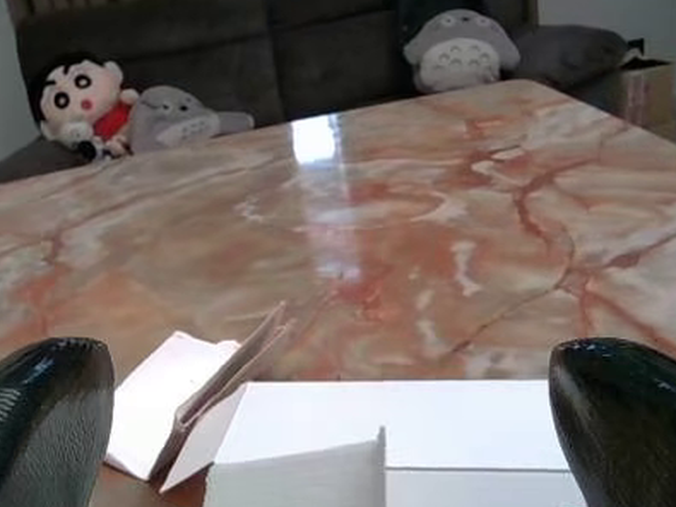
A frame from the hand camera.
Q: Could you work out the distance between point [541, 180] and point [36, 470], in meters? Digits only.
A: 0.529
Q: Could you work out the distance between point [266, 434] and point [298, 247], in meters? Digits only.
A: 0.288
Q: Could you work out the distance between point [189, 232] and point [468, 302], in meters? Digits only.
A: 0.278
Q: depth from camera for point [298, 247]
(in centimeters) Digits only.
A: 50.9
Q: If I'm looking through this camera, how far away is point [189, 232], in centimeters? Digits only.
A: 58.3
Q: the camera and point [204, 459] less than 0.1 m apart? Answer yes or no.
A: No
